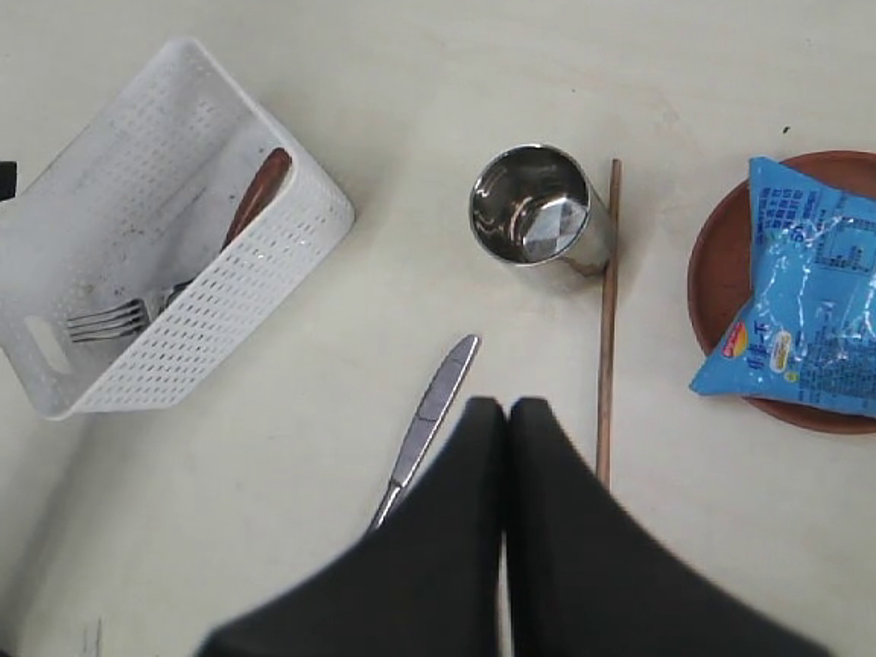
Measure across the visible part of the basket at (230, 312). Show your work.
Actual size ≈ 16.6 cm
Edge pixels: (55, 160), (237, 349)
Size in pixels = sqrt((237 - 55)^2 + (349 - 160)^2) = 262 px
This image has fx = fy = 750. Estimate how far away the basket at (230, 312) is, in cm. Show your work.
Depth = focal length * actual size / size in pixels = 750 * 16.6 / 262 = 47.5 cm
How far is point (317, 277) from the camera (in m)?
0.51
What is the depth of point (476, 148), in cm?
49.7
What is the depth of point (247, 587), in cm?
47.6
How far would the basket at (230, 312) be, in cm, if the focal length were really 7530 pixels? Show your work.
Depth = focal length * actual size / size in pixels = 7530 * 16.6 / 262 = 477.1 cm
